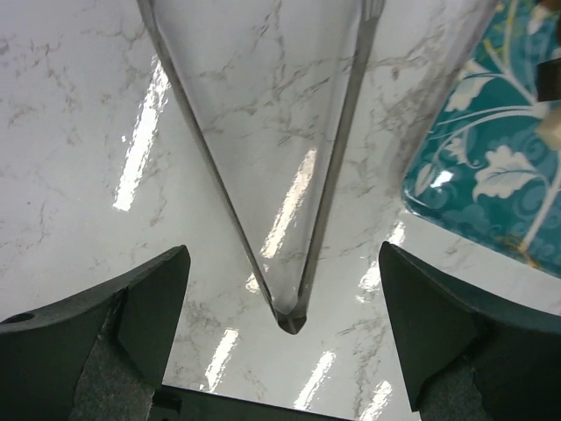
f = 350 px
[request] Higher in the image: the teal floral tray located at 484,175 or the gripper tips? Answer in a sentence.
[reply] The teal floral tray located at 484,175 is higher in the image.
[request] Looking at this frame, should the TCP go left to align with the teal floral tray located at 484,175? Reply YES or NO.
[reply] NO
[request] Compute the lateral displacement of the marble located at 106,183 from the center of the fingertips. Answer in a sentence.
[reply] I need to move sideways to line up with the marble located at 106,183, and the move is 11.5cm to the left.
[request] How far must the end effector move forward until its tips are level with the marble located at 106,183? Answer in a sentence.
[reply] Along the gripper's pointing direction, the marble located at 106,183 lies ahead of the fingertips by 7.5cm.
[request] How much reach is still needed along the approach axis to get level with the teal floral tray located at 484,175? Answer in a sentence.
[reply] The forward distance from the fingertips along the approach axis to the teal floral tray located at 484,175 is 10.7cm.
